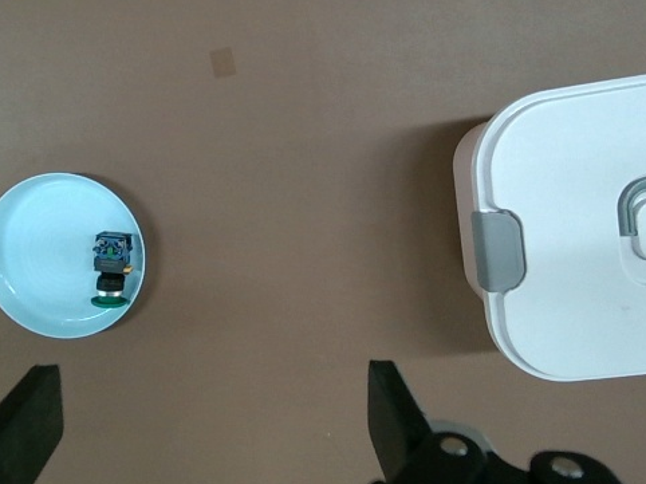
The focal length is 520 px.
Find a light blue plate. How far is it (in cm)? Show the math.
Pixel: (39, 231)
Endpoints: (62, 173), (62, 337)
Span in pixels = 337 - 173 = 164 px
True span ~ 18.3 cm
Distance from the camera = focal length * true span / span in pixels = 520 * 18.3 / 164 = 58.0 cm
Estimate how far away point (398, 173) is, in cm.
55.6
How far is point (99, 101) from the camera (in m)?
0.568
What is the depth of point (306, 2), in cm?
54.7
